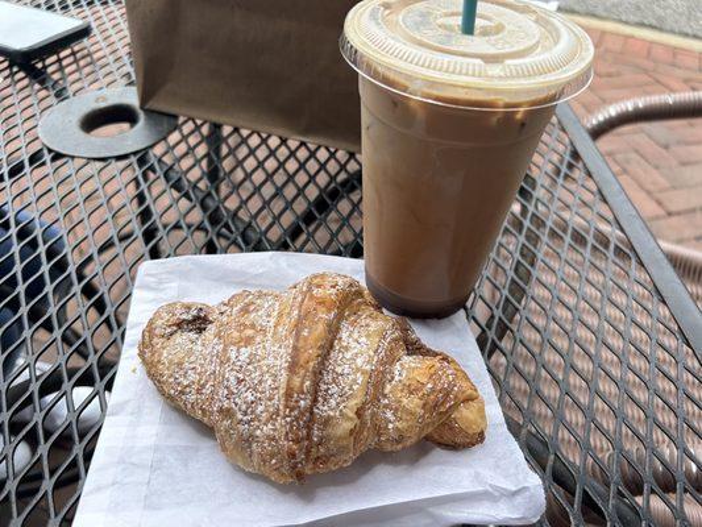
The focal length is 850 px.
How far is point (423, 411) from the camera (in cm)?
40.1
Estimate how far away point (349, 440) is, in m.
0.393
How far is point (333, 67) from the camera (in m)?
0.528
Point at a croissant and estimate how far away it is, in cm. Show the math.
Location: (307, 378)
Opposite edges: (138, 349), (484, 407)
Size in the image = √((484 - 138)² + (407 - 349)²) = 351 px
Actual size ≈ 16.7 cm
Distance = focal length · actual size / size in the image = 850 · 16.7 / 351 = 40.4 cm
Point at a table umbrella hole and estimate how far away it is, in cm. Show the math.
Location: (109, 120)
Opposite edges: (81, 125), (138, 115)
Size in the image = √((138 - 81)² + (125 - 115)²) = 58 px
Actual size ≈ 4.1 cm
Distance = focal length · actual size / size in the image = 850 · 4.1 / 58 = 60.1 cm
